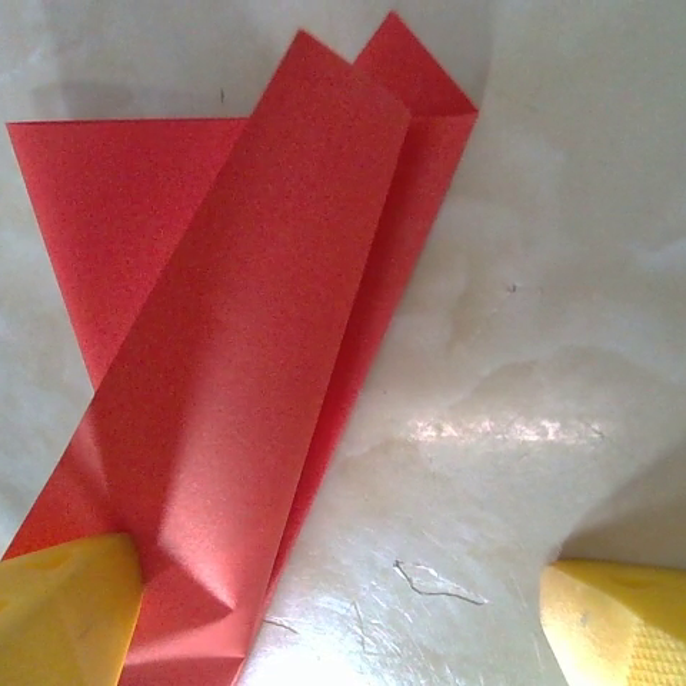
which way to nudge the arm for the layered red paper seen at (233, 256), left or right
left
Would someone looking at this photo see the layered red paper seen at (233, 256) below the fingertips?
no
